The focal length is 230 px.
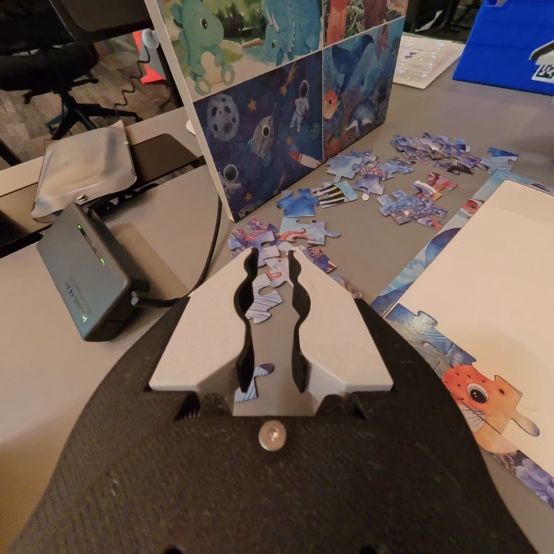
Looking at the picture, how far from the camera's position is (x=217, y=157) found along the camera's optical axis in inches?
7.92

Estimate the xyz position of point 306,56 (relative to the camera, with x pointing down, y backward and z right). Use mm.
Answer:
(-204, -215, 28)

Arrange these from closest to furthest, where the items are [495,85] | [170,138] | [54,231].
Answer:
1. [54,231]
2. [170,138]
3. [495,85]

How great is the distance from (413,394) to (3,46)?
1733 mm

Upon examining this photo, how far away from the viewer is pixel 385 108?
0.342 meters

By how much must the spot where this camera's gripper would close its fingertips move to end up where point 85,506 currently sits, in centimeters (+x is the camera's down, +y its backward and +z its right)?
(5.5, 11.2, -3.3)

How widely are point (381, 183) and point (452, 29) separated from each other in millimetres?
3750

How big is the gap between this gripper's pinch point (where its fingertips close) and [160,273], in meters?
0.131

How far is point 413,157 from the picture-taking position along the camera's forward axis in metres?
0.308

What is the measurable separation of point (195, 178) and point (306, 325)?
283mm

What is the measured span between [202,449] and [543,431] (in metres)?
0.217

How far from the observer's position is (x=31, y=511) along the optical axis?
0.440 ft

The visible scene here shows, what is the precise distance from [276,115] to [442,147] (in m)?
0.241

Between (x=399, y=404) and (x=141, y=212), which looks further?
(x=141, y=212)

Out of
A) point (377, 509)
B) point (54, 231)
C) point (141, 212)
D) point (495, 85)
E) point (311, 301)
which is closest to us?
point (377, 509)

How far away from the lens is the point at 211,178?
11.70 inches

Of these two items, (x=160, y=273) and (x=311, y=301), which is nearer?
(x=311, y=301)

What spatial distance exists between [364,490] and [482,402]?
172 mm

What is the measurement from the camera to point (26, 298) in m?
0.209

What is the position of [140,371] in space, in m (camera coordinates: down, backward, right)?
(0.027, -0.067, -0.039)

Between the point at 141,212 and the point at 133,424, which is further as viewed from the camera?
the point at 141,212

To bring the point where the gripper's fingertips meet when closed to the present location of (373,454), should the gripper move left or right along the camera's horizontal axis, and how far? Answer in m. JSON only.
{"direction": "right", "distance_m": 0.020}

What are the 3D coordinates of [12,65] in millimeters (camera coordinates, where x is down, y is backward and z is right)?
(-1077, -1183, -1346)

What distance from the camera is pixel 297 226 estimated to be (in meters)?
0.248

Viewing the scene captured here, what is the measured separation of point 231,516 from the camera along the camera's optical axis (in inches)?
1.56

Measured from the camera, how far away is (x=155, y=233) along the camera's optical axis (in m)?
0.248

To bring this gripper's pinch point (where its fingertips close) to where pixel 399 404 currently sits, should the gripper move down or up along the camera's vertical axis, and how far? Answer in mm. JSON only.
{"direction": "down", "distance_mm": 47}
